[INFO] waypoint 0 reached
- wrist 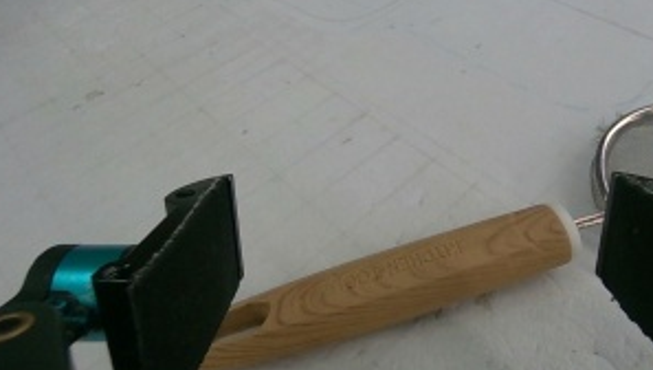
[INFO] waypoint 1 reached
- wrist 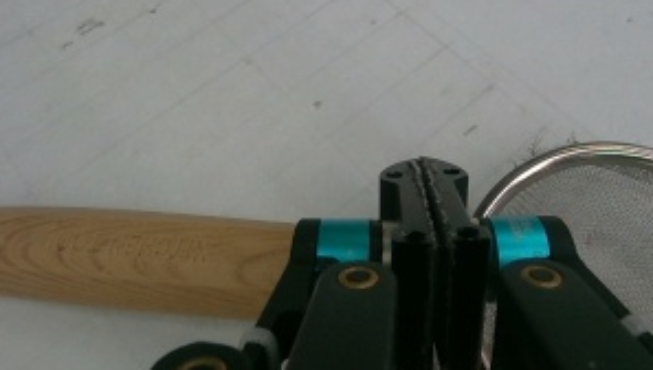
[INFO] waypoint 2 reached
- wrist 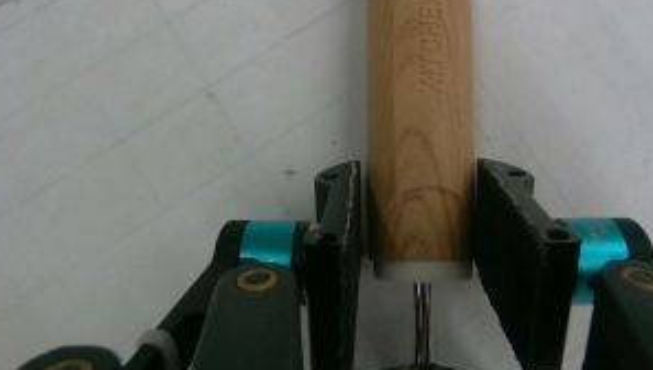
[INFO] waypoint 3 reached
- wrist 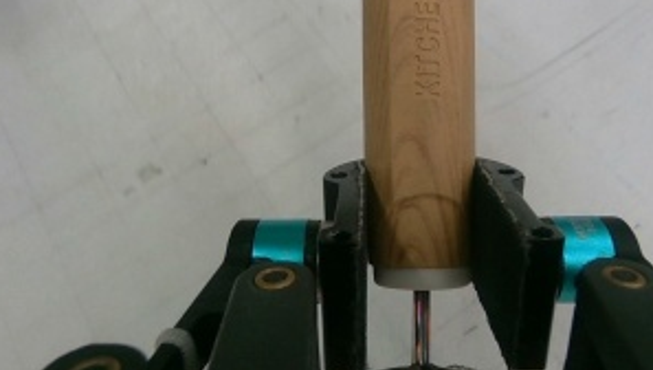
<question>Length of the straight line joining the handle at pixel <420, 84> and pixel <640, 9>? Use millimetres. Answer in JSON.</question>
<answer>{"estimate_mm": 152}</answer>
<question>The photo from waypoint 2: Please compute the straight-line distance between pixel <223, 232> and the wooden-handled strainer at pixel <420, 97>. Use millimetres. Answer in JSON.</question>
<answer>{"estimate_mm": 42}</answer>
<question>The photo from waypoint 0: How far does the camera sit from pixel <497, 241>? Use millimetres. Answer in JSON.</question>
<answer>{"estimate_mm": 135}</answer>
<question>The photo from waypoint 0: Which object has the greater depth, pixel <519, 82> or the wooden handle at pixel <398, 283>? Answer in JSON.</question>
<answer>{"estimate": "pixel <519, 82>"}</answer>
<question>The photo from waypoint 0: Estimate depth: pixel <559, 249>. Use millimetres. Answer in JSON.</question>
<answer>{"estimate_mm": 134}</answer>
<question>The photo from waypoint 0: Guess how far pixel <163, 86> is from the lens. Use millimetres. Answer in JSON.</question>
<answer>{"estimate_mm": 234}</answer>
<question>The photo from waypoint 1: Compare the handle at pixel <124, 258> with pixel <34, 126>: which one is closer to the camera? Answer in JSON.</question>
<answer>{"estimate": "handle at pixel <124, 258>"}</answer>
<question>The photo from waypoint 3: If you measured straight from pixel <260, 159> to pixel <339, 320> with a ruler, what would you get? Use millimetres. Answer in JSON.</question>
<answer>{"estimate_mm": 112}</answer>
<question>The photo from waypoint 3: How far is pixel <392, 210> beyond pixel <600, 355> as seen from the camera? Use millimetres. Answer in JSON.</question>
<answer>{"estimate_mm": 37}</answer>
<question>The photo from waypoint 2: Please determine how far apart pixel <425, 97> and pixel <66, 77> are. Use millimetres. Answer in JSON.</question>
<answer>{"estimate_mm": 86}</answer>
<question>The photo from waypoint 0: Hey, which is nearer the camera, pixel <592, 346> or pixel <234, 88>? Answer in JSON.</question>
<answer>{"estimate": "pixel <592, 346>"}</answer>
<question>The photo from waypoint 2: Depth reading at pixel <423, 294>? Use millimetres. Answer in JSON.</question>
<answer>{"estimate_mm": 89}</answer>
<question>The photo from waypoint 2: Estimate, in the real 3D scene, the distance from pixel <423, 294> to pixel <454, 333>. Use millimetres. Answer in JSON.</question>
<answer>{"estimate_mm": 22}</answer>
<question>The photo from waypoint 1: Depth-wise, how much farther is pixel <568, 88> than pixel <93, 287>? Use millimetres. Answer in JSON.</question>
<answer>{"estimate_mm": 21}</answer>
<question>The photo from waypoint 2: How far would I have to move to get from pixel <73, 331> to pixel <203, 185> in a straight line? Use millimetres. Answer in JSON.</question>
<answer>{"estimate_mm": 42}</answer>
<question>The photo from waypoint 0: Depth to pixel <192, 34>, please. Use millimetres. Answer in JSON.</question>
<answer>{"estimate_mm": 261}</answer>
